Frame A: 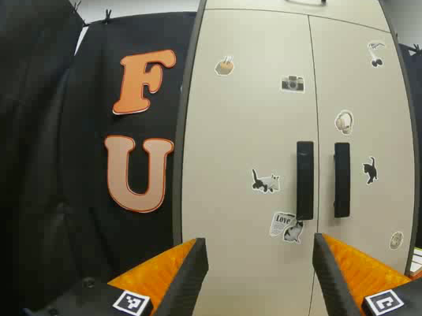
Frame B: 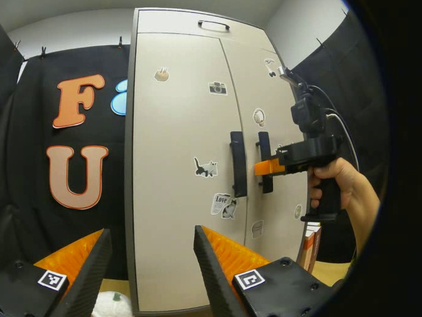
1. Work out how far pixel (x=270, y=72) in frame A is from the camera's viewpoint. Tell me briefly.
It's about 475 millimetres away.
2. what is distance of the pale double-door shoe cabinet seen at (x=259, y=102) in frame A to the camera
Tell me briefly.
Estimated at 469 millimetres.
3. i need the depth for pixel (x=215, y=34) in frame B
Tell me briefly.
Roughly 530 millimetres.
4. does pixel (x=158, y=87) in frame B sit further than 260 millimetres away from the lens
yes
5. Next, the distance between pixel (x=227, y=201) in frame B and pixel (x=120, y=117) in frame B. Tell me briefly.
They're about 766 millimetres apart.
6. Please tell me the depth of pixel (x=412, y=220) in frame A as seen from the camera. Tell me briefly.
Pixel (x=412, y=220) in frame A sits about 421 millimetres away.
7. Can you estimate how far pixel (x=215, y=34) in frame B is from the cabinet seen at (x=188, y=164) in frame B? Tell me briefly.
It comes to 489 millimetres.
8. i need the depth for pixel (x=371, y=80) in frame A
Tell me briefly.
Pixel (x=371, y=80) in frame A sits about 458 millimetres away.
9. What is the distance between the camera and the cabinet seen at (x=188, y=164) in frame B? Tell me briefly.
I'd estimate 416 millimetres.
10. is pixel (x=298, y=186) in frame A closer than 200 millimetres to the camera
no
